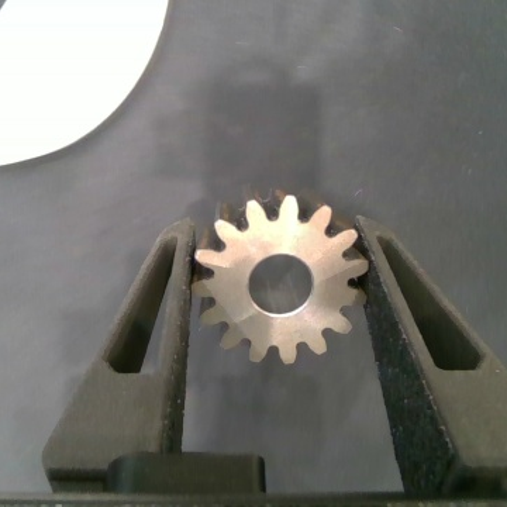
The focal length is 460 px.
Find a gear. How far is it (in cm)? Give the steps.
Position in the image: (285, 237)
Endpoints: (212, 276), (348, 282)
Size in the image = sqrt((348 - 212)^2 + (282 - 276)^2) = 136 px
True size ≈ 3.2 cm
Distance from the camera = focal length * true size / size in the image = 460 * 3.2 / 136 = 10.8 cm
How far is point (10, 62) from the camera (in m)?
0.150
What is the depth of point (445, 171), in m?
0.163
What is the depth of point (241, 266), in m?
0.106
